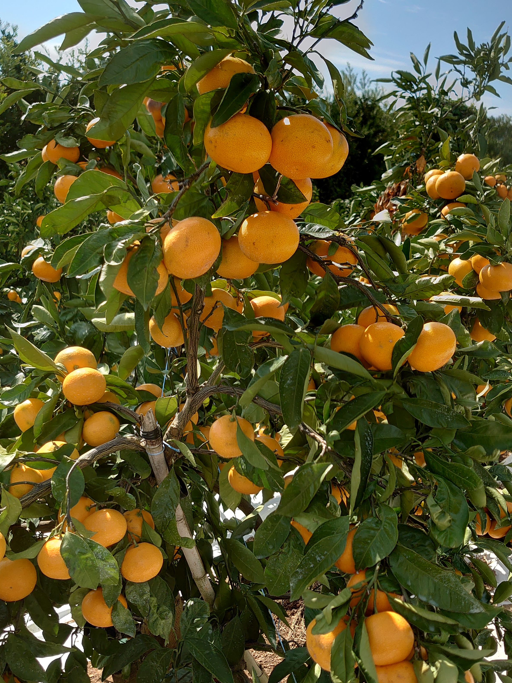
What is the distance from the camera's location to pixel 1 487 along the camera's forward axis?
1.95 ft

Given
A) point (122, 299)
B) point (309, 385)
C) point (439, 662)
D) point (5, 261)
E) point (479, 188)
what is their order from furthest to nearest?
point (5, 261) → point (479, 188) → point (309, 385) → point (122, 299) → point (439, 662)

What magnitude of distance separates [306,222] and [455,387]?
29 cm

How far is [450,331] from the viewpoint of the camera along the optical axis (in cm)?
50

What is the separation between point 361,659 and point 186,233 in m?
0.37

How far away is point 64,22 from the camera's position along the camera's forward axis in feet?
1.51

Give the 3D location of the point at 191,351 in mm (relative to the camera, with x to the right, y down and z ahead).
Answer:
(-74, 12, 612)

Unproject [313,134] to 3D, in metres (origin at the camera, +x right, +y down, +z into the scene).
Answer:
(0.05, -0.17, 0.44)

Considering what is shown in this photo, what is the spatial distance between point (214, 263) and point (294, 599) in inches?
12.9

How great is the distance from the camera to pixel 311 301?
2.59 feet

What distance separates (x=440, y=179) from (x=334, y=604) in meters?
1.20

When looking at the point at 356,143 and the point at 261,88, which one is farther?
the point at 356,143

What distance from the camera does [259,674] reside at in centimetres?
94

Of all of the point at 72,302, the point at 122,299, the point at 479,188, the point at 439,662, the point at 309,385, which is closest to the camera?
the point at 439,662

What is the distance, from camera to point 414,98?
1.99 meters

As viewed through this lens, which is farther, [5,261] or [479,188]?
[5,261]

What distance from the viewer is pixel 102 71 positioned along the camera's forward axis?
46 cm

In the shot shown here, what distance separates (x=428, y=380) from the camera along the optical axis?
20.9 inches

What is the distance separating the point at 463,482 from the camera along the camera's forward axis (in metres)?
0.49

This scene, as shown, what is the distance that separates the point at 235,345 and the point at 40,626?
457 millimetres

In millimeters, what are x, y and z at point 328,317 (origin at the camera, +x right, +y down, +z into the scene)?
(88, -29, 652)

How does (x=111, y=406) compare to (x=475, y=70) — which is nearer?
(x=111, y=406)

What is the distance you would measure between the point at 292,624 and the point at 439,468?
1213mm
